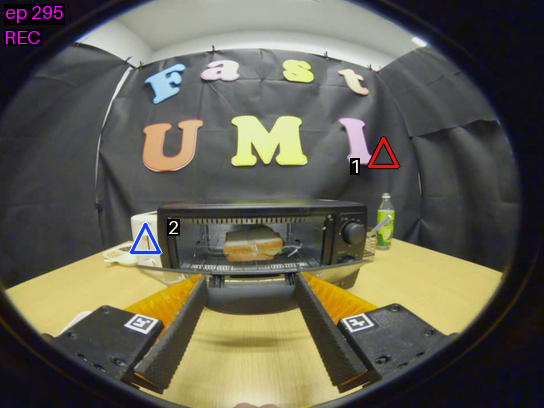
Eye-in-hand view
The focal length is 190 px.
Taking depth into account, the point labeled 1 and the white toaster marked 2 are 117.0 cm apart.
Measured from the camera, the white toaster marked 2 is 33.1 cm away.
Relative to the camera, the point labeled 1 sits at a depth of 89.9 cm.
